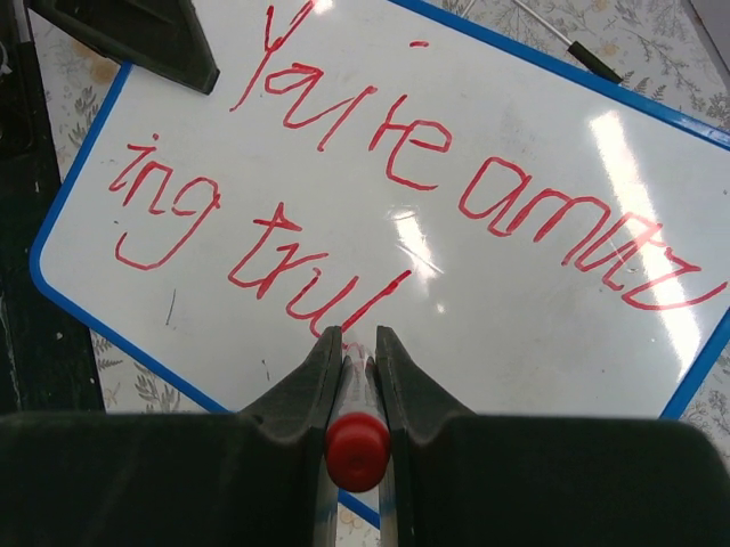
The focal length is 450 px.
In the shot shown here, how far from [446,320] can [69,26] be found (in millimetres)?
226

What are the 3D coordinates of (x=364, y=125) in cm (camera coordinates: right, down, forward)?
(0.0, -6.7, 19.6)

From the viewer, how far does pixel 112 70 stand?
45.8 cm

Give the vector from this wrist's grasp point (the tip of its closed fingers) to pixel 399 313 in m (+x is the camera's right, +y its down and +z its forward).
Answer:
(0.016, -0.004, 0.043)

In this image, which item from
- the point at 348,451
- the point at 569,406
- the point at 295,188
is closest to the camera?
the point at 348,451

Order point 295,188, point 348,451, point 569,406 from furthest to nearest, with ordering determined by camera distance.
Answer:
point 295,188
point 569,406
point 348,451

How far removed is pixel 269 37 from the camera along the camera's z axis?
0.205 m

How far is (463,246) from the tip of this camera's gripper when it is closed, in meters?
0.066

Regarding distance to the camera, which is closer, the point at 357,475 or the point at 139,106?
the point at 357,475

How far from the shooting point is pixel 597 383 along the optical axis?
0.178 metres

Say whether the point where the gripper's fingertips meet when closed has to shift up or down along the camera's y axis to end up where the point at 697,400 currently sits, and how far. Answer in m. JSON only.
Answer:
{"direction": "down", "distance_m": 0.095}

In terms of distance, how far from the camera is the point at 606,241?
178mm

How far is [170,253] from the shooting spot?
21.0cm

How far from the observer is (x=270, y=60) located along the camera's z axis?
20.5cm

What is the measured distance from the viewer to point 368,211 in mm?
195

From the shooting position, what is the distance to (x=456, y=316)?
189 mm

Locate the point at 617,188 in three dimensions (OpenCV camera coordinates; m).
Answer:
(0.101, -0.036, 0.178)

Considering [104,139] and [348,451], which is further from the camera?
[104,139]

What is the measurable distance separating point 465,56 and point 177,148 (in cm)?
13.8

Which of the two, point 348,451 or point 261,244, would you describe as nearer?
point 348,451

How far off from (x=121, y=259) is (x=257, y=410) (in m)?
0.169

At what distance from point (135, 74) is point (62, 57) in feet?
1.110

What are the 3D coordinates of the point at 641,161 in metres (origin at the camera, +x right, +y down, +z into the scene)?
(0.110, -0.047, 0.176)

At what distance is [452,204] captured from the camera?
0.620 ft

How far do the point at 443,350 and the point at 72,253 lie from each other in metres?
0.186

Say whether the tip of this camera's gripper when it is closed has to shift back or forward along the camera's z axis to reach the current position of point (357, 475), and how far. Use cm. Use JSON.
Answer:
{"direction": "back", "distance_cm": 7.8}

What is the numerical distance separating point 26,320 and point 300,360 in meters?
0.344
